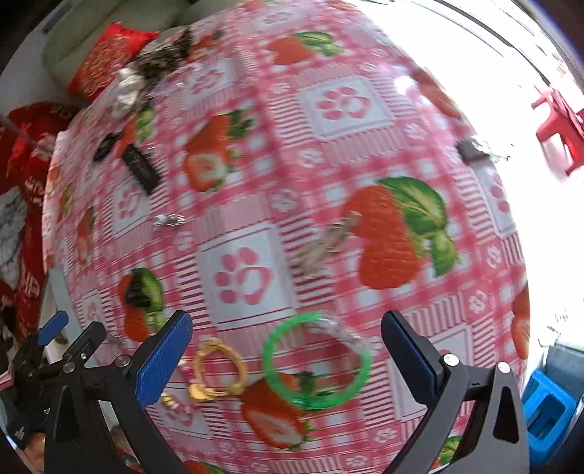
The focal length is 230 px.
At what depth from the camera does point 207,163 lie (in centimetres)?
19.1

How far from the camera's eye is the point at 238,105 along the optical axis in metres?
0.192

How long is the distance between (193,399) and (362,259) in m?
0.204

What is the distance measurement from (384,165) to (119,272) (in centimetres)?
29.1

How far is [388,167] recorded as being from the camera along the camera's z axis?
6.03 inches

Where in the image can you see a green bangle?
(315, 361)

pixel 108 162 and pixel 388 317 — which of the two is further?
pixel 108 162

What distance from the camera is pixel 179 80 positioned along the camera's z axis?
228 millimetres

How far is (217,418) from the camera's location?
0.164 meters

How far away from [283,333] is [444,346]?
0.128 metres

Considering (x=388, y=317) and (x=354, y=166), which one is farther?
(x=354, y=166)

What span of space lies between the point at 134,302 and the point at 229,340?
0.381 ft

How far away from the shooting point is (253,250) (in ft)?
0.559

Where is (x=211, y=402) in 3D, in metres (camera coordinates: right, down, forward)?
(-0.070, 0.144, 0.166)

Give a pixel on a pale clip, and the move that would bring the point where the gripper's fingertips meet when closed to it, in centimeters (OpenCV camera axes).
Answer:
(328,244), offset (2.9, -3.9, 2.8)

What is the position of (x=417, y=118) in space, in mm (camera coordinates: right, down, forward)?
(118, -117, 151)

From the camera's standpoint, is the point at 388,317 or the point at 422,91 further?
the point at 422,91

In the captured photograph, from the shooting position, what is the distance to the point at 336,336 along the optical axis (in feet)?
0.471

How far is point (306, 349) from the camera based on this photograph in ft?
0.503

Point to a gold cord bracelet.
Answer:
(216, 368)
